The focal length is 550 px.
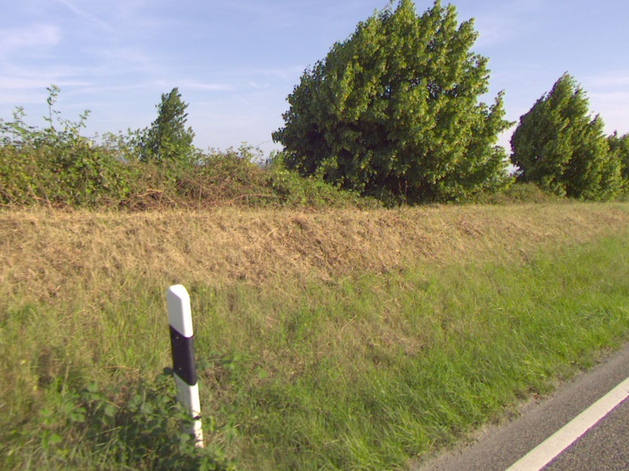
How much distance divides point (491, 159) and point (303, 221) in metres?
10.4

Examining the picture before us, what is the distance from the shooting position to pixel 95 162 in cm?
693

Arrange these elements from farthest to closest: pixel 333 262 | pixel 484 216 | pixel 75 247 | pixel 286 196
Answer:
pixel 484 216
pixel 286 196
pixel 333 262
pixel 75 247

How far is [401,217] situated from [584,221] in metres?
6.87

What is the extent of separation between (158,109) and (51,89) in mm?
21043

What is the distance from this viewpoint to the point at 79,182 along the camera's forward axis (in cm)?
673

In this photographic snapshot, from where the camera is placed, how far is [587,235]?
1203 cm

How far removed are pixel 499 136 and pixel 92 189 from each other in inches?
420

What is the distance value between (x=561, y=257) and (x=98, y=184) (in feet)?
24.1

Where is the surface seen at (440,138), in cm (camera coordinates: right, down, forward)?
(264, -203, 1225)

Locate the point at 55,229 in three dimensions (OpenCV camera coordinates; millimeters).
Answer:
(-2025, -36, 4071)

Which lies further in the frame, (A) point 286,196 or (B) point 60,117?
(A) point 286,196

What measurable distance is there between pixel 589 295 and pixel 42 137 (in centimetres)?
761

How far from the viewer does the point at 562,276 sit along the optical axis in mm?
8847

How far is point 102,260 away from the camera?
4.07 meters

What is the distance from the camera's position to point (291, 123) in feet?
45.4

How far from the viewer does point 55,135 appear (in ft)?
23.4

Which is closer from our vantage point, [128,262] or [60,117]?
[128,262]

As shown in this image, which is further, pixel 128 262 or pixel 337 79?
pixel 337 79

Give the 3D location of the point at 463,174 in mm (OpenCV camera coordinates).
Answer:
(3292, -1362, 13049)

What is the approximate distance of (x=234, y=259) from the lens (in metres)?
4.99

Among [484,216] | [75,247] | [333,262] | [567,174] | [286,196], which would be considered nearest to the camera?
[75,247]

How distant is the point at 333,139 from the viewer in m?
12.8
